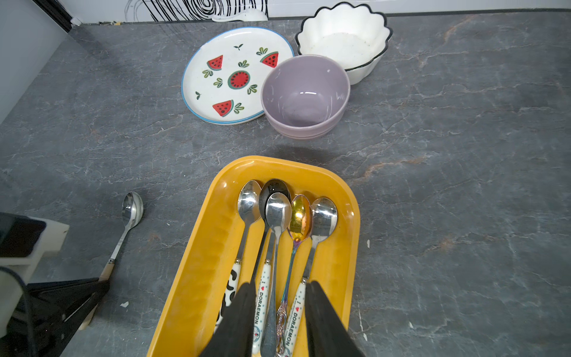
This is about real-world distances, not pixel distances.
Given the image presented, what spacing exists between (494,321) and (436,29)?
1.307ft

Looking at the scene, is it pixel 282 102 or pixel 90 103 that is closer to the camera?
pixel 282 102

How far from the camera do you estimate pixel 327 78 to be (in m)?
0.28

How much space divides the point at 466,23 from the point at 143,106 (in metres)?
0.59

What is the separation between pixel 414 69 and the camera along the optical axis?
31.8 centimetres

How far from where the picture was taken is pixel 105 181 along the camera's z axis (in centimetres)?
33.9

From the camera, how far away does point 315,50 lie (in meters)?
0.35

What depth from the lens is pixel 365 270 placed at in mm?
233

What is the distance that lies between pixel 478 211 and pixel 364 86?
21.7 cm

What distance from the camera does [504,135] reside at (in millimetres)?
261

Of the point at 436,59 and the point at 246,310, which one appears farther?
the point at 436,59

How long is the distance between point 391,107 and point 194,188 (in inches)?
12.66

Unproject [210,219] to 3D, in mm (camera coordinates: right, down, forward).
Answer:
(-80, 45, 231)

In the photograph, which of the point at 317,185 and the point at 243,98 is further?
the point at 243,98

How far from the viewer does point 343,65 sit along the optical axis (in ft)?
1.09

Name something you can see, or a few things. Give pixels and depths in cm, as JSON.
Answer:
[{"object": "storage box", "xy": [197, 262], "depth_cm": 22.1}, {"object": "lilac bowl", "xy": [304, 93], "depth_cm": 30.0}]

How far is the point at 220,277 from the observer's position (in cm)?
25.1

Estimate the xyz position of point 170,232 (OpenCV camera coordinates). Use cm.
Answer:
(-15.8, 7.3, 28.9)
